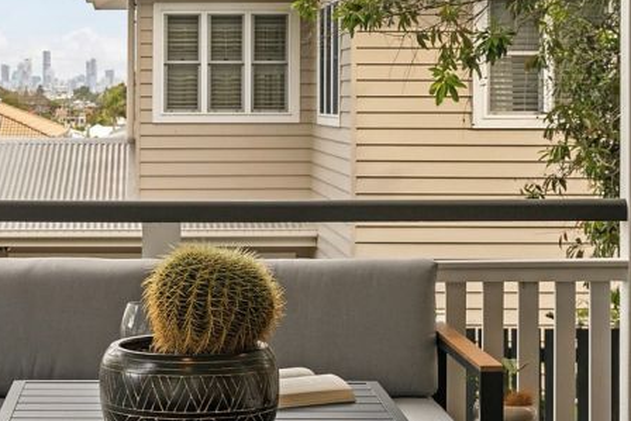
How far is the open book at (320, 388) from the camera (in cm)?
273.2
